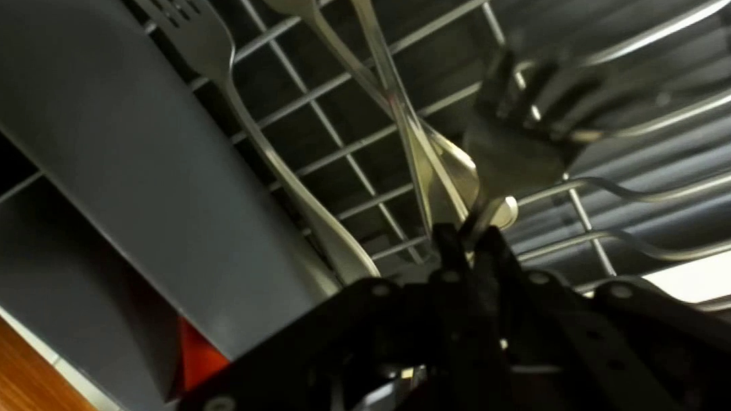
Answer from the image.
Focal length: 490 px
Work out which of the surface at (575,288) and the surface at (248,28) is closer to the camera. surface at (248,28)
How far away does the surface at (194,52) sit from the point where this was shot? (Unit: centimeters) 21.9
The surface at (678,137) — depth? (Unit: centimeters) 21.1
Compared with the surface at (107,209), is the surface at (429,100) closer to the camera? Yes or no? no
